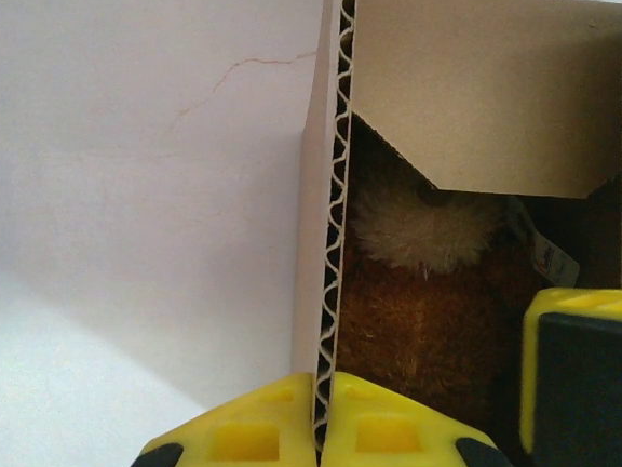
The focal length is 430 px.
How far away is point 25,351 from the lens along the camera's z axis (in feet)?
0.855

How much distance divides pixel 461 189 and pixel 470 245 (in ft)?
0.280

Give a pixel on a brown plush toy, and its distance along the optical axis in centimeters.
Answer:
(431, 304), 21.2 centimeters

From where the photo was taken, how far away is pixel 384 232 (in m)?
0.214

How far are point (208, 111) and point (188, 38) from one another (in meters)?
0.052

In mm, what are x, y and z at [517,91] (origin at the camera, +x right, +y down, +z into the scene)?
(66, -45, 134)

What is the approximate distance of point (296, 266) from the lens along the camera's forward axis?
294mm

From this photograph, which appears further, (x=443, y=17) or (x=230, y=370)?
(x=230, y=370)

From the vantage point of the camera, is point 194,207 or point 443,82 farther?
point 194,207

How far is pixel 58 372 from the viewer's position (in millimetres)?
263

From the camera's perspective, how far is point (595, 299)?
0.315 feet

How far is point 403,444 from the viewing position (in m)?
0.071

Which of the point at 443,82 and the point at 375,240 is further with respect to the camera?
the point at 375,240

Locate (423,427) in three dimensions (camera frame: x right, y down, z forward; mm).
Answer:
(18, 31, 67)

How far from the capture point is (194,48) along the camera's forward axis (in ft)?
0.952

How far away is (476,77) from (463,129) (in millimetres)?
17

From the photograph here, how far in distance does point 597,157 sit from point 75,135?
0.927ft

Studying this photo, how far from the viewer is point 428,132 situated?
136 millimetres
